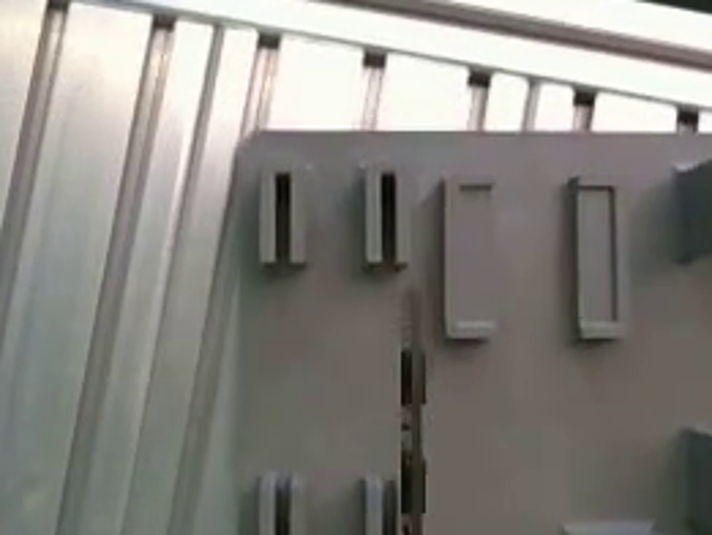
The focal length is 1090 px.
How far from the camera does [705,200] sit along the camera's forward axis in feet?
1.23

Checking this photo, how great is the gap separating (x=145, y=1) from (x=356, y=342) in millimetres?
147

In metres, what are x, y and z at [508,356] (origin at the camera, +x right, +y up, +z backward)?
(0.055, -0.032, -0.389)

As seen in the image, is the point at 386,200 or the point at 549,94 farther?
the point at 549,94

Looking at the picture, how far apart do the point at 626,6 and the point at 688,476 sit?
0.17 metres

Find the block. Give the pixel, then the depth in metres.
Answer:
(522,413), 0.387 metres

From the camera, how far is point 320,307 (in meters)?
0.39

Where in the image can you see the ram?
(413, 468)

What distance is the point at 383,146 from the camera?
39.1 centimetres

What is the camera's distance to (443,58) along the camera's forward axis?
1.316 ft

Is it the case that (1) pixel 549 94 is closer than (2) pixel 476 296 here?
No

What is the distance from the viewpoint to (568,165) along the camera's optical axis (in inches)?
15.53

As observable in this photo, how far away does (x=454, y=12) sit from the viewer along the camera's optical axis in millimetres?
406

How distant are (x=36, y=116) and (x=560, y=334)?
0.678 feet

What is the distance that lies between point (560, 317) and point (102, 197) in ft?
0.56

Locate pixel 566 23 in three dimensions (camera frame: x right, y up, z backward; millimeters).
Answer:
(78, 91, -403)

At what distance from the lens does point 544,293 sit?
15.37 inches

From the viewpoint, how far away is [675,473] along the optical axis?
38.7 cm
